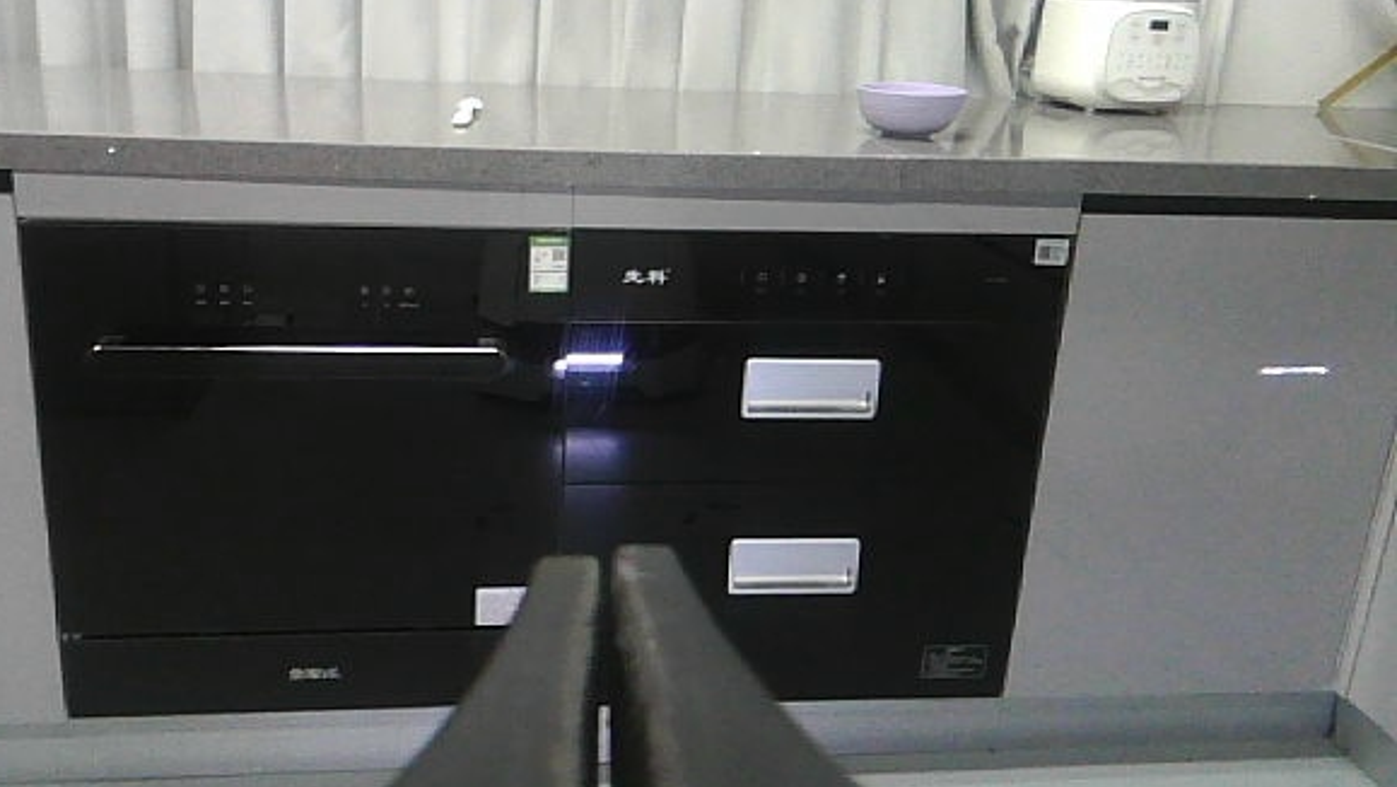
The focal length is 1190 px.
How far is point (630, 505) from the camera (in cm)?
140.4
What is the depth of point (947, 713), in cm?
157.9
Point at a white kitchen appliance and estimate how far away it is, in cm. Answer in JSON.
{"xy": [1094, 49], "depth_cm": 168.2}
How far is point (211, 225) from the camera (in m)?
1.280
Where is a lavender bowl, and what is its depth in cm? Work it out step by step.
Position in the image: (905, 109)
Endpoints: (862, 109), (959, 109)
Apparent span = 959 - 862 = 97 px
True span ≈ 11.1 cm
Depth = focal length · true span / apparent span = 1190 · 11.1 / 97 = 136.2 cm
